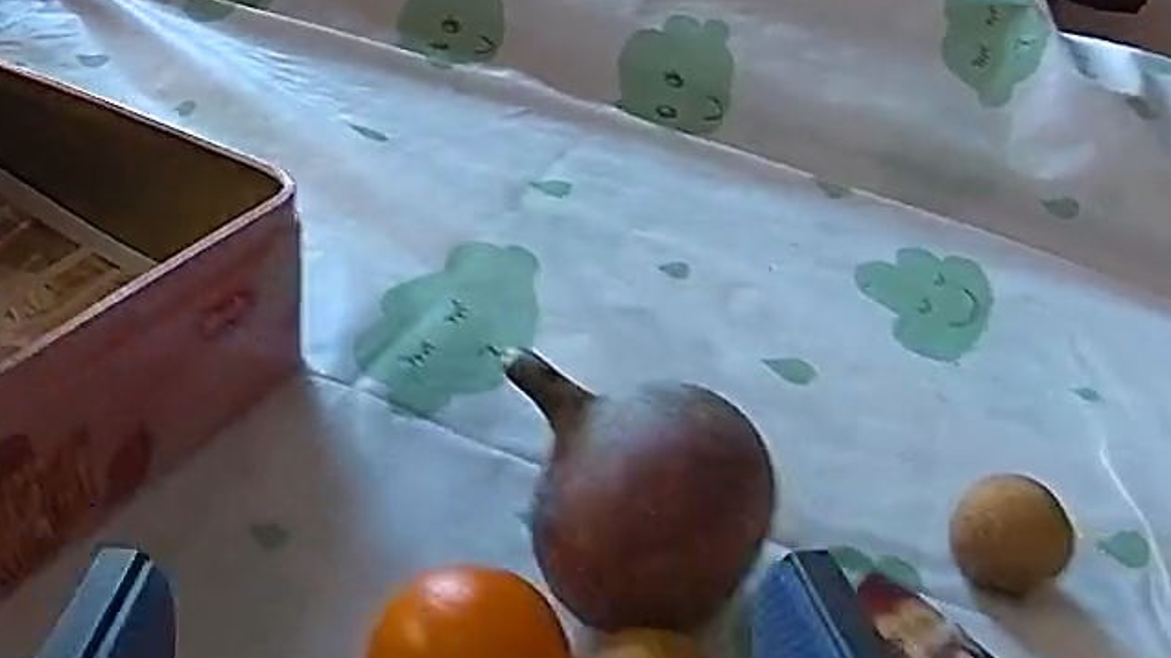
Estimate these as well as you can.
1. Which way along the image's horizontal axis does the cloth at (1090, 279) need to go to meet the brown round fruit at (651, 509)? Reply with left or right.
left
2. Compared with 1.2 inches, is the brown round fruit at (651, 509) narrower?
No.
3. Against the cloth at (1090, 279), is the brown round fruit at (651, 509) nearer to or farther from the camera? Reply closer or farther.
closer
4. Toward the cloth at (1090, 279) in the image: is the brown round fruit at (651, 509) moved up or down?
up
